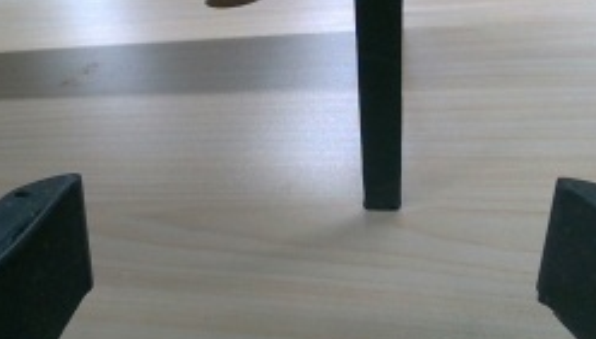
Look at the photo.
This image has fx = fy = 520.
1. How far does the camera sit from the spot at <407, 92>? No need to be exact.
18 centimetres.
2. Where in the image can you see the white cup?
Not found.
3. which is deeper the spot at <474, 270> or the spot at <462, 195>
The spot at <462, 195>.
